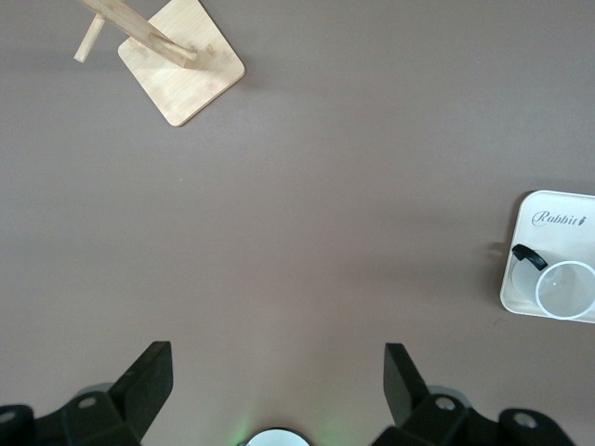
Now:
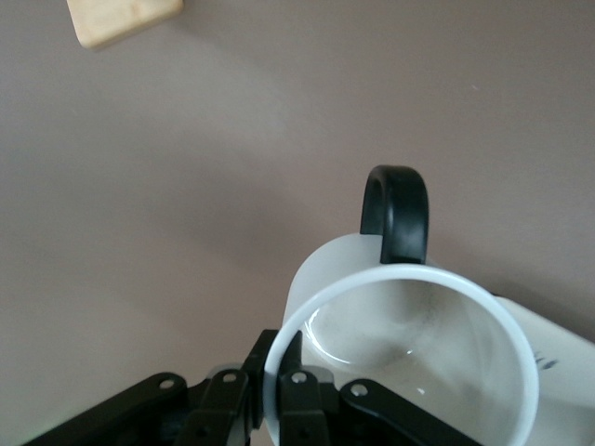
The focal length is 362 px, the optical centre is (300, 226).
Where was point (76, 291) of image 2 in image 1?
[230, 314]
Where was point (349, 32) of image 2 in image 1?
[379, 52]
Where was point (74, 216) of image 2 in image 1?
[209, 259]
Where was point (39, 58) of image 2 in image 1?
[136, 148]
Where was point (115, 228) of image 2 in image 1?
[247, 254]
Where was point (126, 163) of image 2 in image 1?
[240, 202]
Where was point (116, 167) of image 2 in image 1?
[232, 208]
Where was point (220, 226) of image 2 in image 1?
[331, 219]
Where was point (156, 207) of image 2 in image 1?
[276, 225]
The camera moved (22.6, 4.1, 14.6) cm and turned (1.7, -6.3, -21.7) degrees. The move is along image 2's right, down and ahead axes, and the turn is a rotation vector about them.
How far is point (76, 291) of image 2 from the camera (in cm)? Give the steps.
In image 1: (230, 314)
Lens distortion: small
With the camera's turn undone = (230, 314) rotated by (-1.7, 6.3, 21.7) degrees = (240, 299)
Shift in x = 240 − 76 = 164 px
Pixels from centre = 240 − 300 = -60 px
Depth = (focal length × move right − pixels from centre × move ahead) / shift = (362 × 22.6 − (-60) × 14.6) / 164 = (8181.2 − (-876)) / 164 = 9057.2 / 164 = 55.2 cm
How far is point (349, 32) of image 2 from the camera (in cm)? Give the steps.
In image 1: (379, 52)
Lens distortion: small
With the camera's turn undone = (379, 52) rotated by (-1.7, 6.3, 21.7) degrees = (479, 108)
Shift in x = 479 − 349 = 130 px
Pixels from centre = 479 − 300 = 179 px
Depth = (focal length × move right − pixels from centre × move ahead) / shift = (362 × 22.6 − 179 × 14.6) / 130 = (8181.2 − 2613.4) / 130 = 5567.8 / 130 = 42.8 cm
